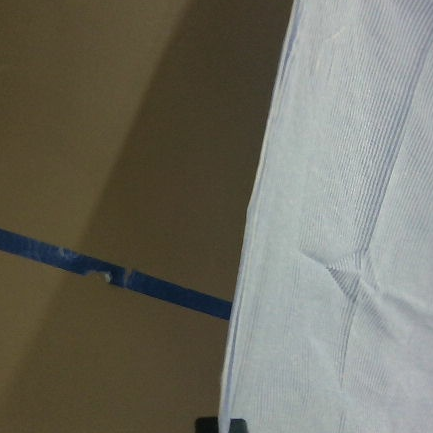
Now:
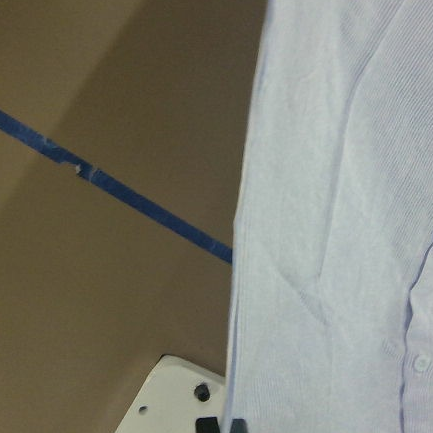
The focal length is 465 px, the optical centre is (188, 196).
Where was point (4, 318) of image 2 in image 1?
out of view
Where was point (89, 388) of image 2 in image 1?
out of view
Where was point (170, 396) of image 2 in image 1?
out of view
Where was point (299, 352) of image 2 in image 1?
out of view
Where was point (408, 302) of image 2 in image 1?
out of view
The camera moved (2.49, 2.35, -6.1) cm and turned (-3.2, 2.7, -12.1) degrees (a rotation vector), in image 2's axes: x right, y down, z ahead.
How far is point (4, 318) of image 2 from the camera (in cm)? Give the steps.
Same point in image 1: out of view, so can't triangulate
Depth ≈ 30.0 cm
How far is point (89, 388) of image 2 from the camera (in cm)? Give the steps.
Same point in image 1: out of view, so can't triangulate
Depth ≈ 32.1 cm
